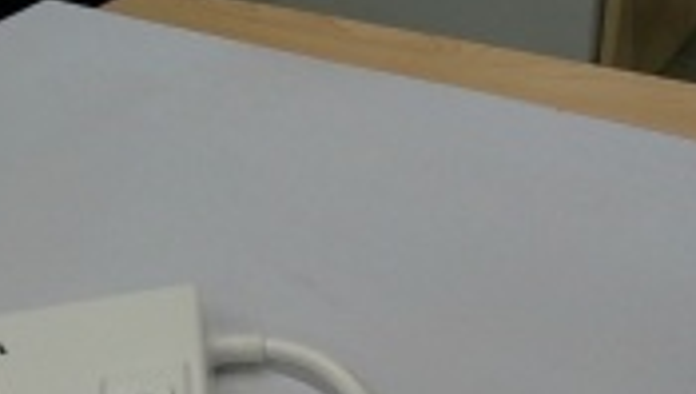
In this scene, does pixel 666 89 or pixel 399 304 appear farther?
pixel 666 89

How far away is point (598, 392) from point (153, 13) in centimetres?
48.3

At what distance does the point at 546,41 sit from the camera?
1.562 metres

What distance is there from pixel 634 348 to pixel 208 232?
181 millimetres

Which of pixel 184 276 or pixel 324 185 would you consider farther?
pixel 324 185

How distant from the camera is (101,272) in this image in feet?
1.179

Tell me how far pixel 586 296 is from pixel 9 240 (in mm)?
250

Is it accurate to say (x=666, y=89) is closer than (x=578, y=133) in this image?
No

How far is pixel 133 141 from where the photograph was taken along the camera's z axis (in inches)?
17.91

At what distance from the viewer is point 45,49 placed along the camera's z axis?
56.9cm

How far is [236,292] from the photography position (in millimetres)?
341

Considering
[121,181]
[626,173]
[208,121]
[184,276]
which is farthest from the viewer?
[208,121]

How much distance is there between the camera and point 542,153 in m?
0.412

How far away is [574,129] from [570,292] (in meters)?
0.123

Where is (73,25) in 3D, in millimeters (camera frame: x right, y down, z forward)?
(-190, -117, 601)

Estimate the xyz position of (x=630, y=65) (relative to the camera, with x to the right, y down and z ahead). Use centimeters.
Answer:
(50.2, -22.9, 162.7)

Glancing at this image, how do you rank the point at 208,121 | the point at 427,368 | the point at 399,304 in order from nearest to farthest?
the point at 427,368
the point at 399,304
the point at 208,121

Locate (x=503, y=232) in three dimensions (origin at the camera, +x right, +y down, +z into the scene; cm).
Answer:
(6.3, 1.6, 36.3)

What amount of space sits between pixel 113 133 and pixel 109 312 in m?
0.186

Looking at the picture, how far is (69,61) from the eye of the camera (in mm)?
549

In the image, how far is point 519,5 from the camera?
1556mm

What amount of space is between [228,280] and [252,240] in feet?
0.091

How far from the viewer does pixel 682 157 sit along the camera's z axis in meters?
0.400
